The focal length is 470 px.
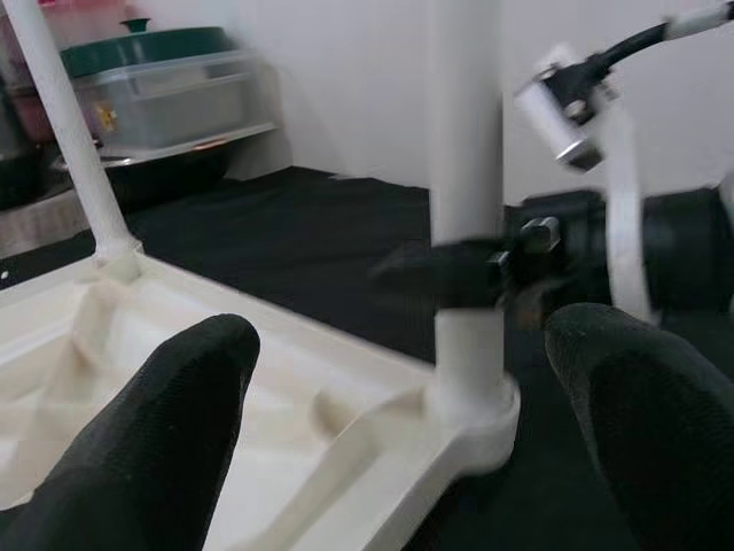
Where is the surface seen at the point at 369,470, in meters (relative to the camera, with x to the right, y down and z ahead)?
(0.000, 0.106, 0.254)

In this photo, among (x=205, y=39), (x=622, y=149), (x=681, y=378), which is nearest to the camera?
(x=681, y=378)

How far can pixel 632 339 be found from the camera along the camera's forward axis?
0.256 feet

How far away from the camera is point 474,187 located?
0.214 meters

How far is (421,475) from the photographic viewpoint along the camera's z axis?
23.6 centimetres

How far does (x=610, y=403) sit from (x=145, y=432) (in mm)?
73

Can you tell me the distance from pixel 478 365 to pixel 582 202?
9.5 cm

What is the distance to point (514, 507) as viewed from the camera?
9.44 inches

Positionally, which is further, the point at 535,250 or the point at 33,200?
the point at 33,200

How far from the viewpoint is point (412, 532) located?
8.97 inches

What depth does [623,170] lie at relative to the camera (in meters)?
0.189

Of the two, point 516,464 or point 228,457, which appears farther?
point 516,464

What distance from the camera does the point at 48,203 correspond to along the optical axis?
3.197 ft

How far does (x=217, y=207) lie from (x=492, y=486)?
67.7cm

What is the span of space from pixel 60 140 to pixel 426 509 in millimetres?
521

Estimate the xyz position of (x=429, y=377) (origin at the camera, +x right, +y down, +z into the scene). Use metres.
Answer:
(0.035, 0.060, 0.274)

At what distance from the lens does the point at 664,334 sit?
0.077 meters

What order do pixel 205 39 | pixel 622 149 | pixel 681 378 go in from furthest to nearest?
pixel 205 39
pixel 622 149
pixel 681 378

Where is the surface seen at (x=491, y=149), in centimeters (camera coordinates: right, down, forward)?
(5.4, -5.6, 21.0)

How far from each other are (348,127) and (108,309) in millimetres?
552

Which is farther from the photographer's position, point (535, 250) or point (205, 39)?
point (205, 39)

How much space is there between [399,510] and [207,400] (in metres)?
0.178

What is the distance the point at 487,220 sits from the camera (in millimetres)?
220
